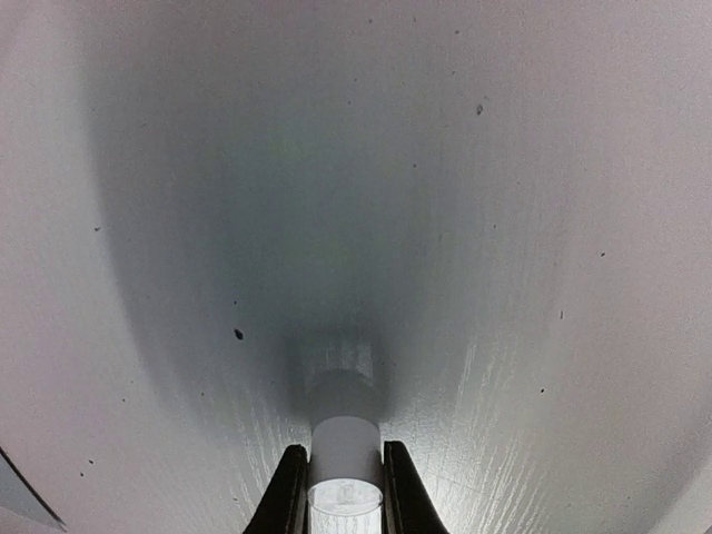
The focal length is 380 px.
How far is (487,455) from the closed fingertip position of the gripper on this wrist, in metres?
0.047

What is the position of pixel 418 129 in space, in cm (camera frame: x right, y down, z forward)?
(1.4, -2.7, 6.9)

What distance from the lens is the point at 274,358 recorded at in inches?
3.56

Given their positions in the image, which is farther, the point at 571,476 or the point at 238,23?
the point at 571,476

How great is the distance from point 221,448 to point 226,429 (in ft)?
0.033

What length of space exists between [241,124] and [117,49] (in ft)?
0.112

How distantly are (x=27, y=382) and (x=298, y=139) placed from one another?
0.417ft

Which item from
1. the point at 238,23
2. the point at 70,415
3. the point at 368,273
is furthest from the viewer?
the point at 70,415

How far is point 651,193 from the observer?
0.238ft

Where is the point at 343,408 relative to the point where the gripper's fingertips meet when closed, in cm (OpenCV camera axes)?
(-0.1, -1.5, 0.4)

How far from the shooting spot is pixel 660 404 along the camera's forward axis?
0.101m

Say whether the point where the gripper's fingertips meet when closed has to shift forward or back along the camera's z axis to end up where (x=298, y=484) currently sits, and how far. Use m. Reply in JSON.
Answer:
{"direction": "back", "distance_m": 0.018}

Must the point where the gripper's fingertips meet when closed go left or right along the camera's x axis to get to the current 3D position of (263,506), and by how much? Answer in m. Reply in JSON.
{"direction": "left", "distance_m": 0.017}

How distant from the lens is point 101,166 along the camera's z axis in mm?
72

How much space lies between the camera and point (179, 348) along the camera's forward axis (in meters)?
0.090

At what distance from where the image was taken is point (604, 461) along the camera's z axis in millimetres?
112

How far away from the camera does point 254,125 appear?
0.227 ft

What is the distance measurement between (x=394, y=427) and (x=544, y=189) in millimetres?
73

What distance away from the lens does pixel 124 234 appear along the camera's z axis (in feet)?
0.256

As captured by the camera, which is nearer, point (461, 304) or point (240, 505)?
point (461, 304)

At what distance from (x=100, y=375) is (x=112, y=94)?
0.079 metres

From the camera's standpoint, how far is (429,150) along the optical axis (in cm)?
7.1

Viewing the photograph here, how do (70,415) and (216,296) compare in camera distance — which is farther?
(70,415)

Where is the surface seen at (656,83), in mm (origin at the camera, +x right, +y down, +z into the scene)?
(72, -43, 62)

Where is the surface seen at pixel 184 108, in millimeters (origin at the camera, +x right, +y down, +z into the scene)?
(-33, -32, 67)

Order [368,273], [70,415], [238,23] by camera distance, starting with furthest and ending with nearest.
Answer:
1. [70,415]
2. [368,273]
3. [238,23]

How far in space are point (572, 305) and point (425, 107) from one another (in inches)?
2.36
